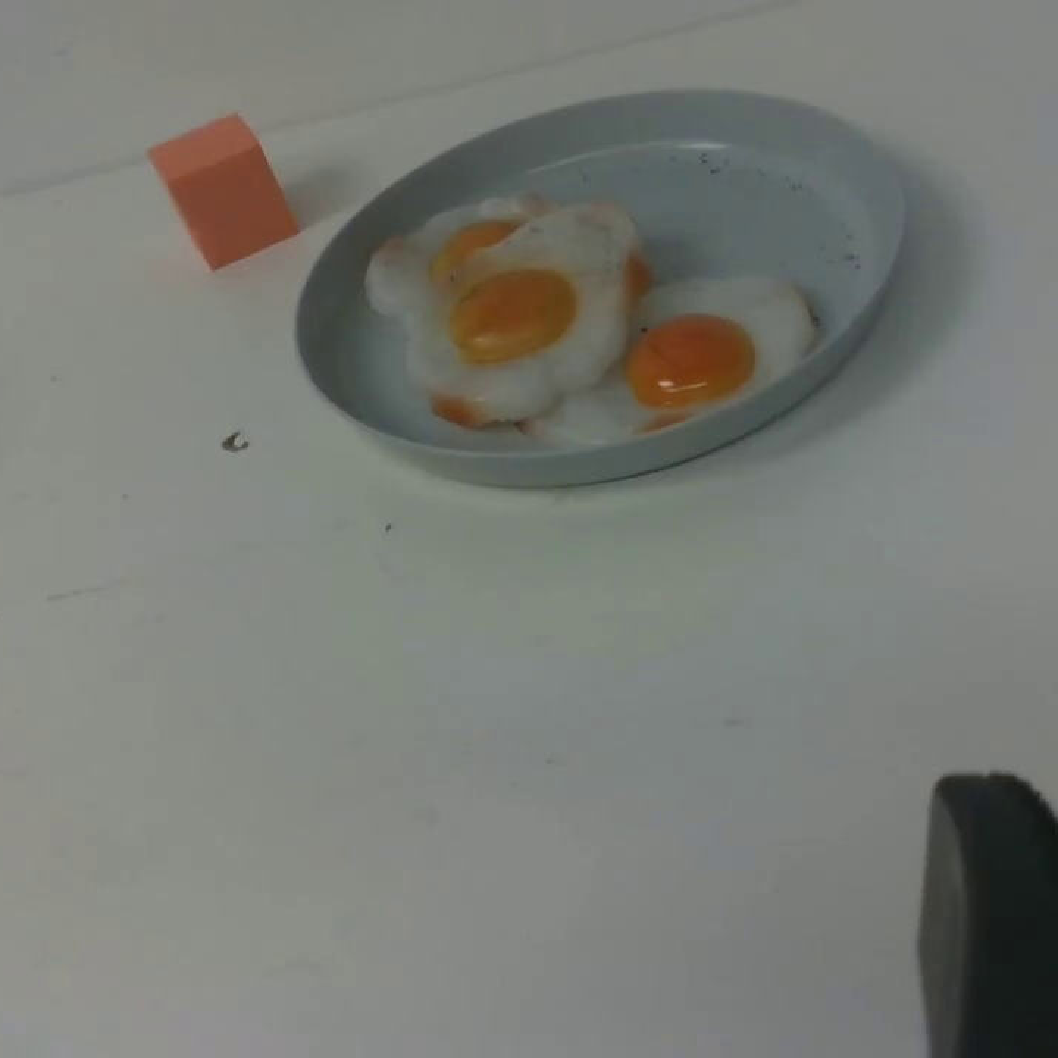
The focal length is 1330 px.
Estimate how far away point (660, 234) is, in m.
0.435
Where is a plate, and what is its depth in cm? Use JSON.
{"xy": [753, 181], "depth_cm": 44.4}
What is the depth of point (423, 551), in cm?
35.4
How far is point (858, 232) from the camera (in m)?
0.408
